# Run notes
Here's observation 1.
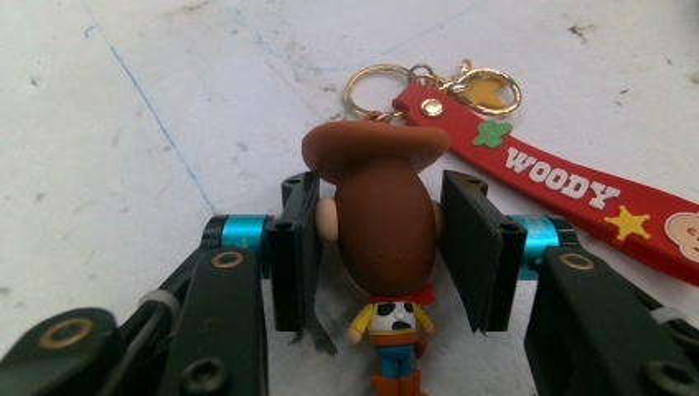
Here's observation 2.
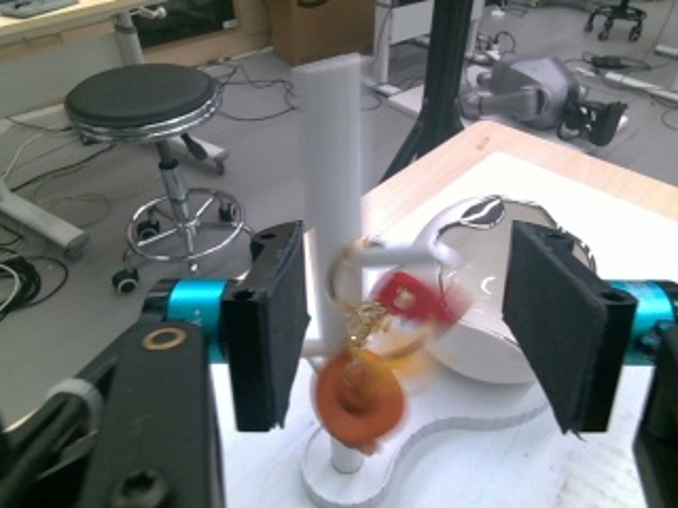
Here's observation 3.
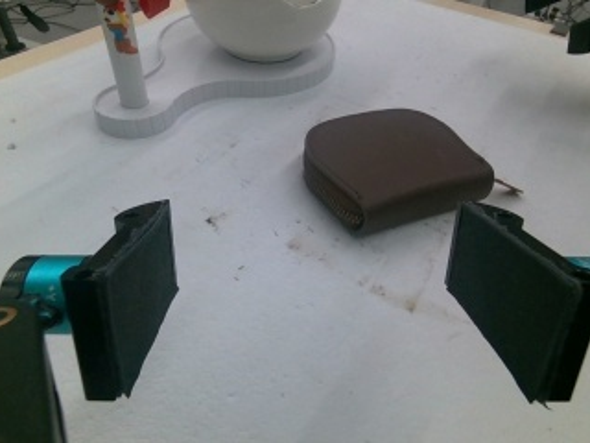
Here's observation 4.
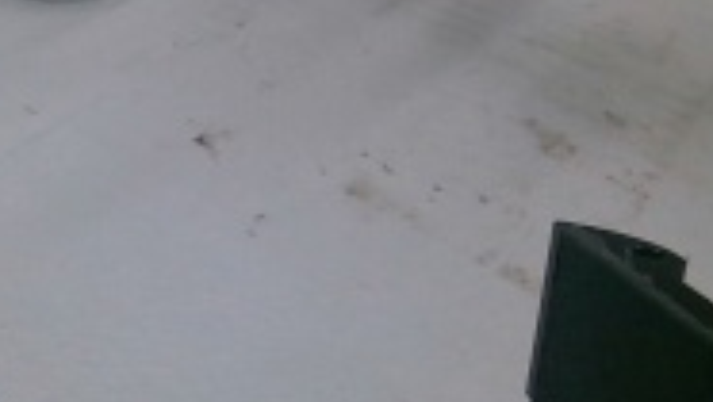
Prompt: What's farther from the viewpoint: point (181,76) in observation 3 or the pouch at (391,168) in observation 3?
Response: Point (181,76) in observation 3

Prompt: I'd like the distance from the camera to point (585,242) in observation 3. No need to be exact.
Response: 0.25 m

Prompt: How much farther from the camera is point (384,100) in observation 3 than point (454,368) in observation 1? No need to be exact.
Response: 0.27 m

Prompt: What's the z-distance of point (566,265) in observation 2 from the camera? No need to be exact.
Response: 0.09 m

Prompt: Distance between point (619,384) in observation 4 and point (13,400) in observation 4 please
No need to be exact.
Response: 0.13 m

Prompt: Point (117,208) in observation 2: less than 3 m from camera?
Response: Yes

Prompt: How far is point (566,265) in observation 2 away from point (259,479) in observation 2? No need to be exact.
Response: 0.26 m

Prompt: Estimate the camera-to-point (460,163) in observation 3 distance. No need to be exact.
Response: 0.25 m

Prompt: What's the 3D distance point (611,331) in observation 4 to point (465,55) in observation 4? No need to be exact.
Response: 0.25 m

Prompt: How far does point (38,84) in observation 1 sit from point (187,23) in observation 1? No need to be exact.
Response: 0.06 m

